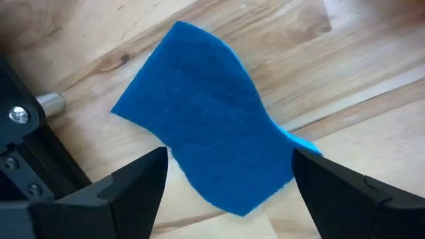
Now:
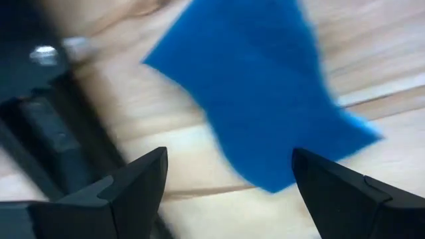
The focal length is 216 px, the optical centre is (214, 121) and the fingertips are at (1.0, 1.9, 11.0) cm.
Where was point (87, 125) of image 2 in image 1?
[62, 173]
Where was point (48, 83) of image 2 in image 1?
[22, 139]
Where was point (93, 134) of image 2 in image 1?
[68, 180]
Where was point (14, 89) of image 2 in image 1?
out of view
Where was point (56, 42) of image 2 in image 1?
[29, 101]
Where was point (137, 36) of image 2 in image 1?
[105, 88]
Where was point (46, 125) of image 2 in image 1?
[19, 178]
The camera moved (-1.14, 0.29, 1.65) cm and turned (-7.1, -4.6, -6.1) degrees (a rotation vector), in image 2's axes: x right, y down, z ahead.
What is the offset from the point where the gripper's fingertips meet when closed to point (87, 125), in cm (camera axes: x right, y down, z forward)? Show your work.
In image 1: (62, 173)
Lens distortion: small
Corrected for the turn = (62, 173) rotated by (7.1, 4.6, 6.1) degrees = (86, 129)
Disparity in y = 129 - 125 = 4 px, too small to triangulate
Depth ≈ 13.7 cm
Right of the camera = (x - centre x) · depth / focal length = (87 - 214) · 13.7 / 216 = -8.1 cm
Down from the camera = (y - centre y) · depth / focal length = (125 - 121) · 13.7 / 216 = 0.3 cm
Offset = (right, down, depth) - fingertips = (-8.1, 0.3, 13.7) - (1.0, 1.9, 11.0) = (-9.1, -1.6, 2.7) cm
If I closed now, would that point be between the fingertips? no
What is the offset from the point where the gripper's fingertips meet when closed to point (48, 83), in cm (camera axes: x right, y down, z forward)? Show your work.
In image 1: (22, 139)
Lens distortion: small, but the shift is too small to rely on once the turn is undone
Depth ≈ 12.0 cm
Right of the camera ≈ -9.4 cm
Down from the camera ≈ -2.1 cm
Offset = (right, down, depth) - fingertips = (-9.4, -2.1, 12.0) - (1.0, 1.9, 11.0) = (-10.4, -4.0, 1.0) cm
If I closed now, would that point be between the fingertips? no
